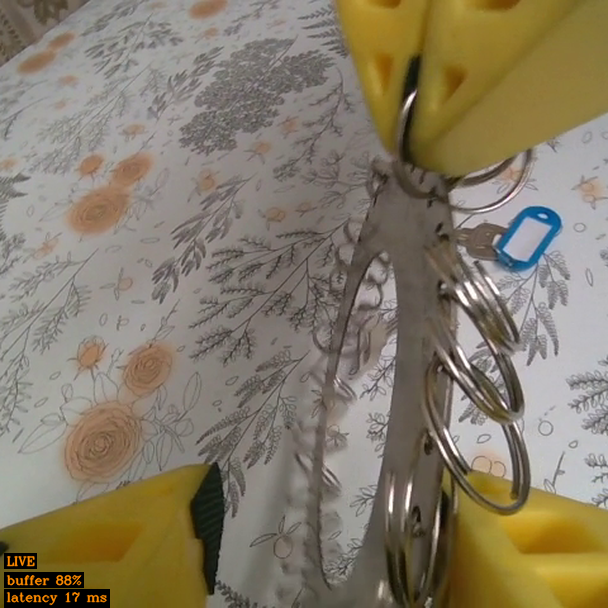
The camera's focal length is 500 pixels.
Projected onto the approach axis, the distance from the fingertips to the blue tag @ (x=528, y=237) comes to 18.3 cm.
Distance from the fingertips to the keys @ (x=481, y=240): 20.7 cm.
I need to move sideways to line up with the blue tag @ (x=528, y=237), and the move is 11.4 cm right.
